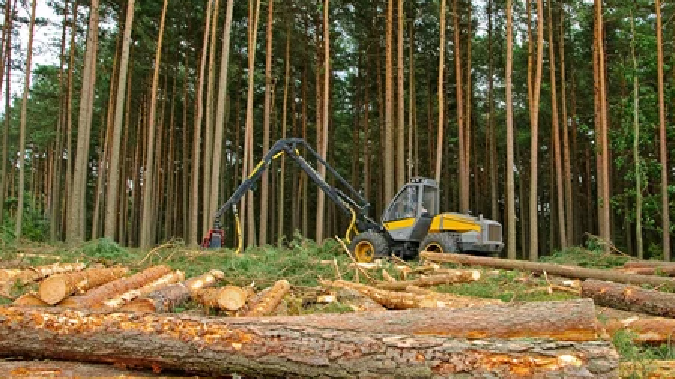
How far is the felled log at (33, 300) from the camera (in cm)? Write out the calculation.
Opposite edges: (13, 303), (47, 303)
Real size ≈ 34.4 cm
Size in pixels = 47 − 13 = 34 px
Focal length ≈ 560 px
Depth = focal length × real size / size in pixels = 560 × 34.4 / 34 = 566.6 cm
